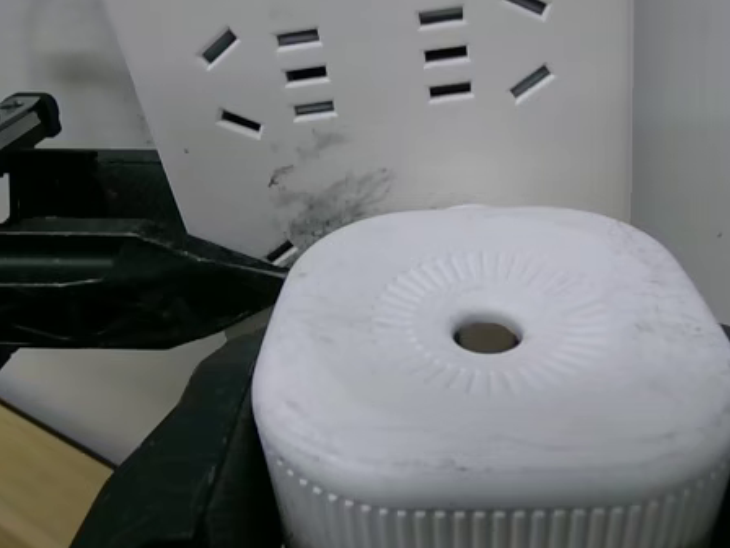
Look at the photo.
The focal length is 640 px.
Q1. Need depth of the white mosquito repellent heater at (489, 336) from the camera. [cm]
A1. Around 8.1 cm.

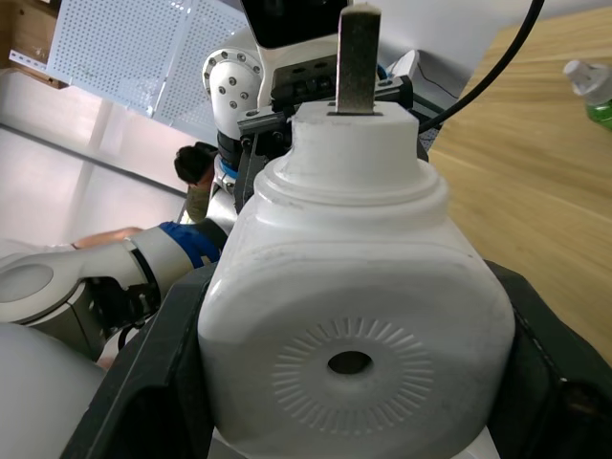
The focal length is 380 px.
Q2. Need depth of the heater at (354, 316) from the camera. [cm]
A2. Around 6.3 cm.

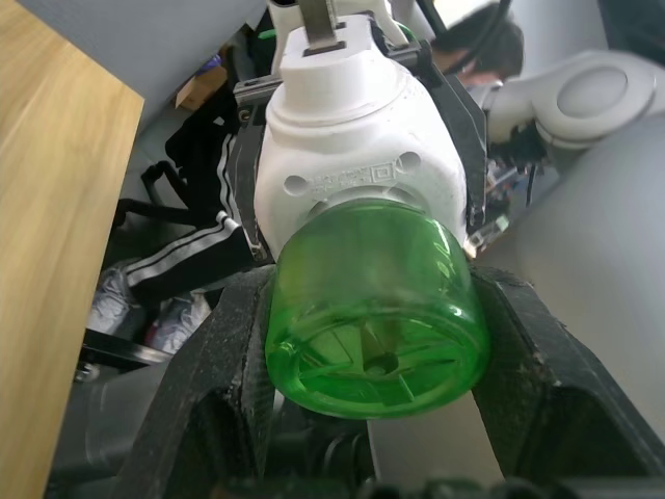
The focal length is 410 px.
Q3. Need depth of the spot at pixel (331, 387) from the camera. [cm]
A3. Around 7.9 cm.

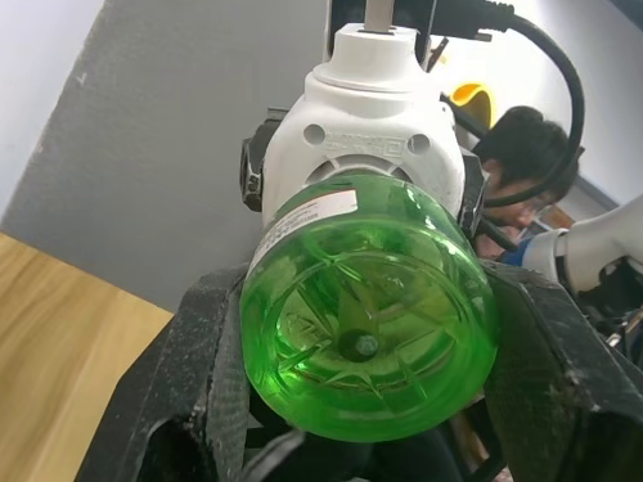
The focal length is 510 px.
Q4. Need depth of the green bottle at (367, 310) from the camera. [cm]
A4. Around 8.5 cm.

